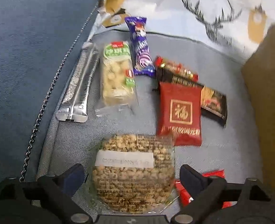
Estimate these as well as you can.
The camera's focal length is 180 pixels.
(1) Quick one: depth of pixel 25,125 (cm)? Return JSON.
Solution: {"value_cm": 13.4}
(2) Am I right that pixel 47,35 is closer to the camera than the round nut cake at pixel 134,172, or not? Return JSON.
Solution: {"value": false}
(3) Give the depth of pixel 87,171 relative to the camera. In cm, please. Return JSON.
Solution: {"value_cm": 17.5}
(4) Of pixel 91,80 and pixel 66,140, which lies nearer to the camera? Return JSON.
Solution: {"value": "pixel 66,140"}
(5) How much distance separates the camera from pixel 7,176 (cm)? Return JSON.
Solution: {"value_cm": 10.5}
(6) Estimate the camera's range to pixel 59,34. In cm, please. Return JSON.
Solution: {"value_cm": 18.1}
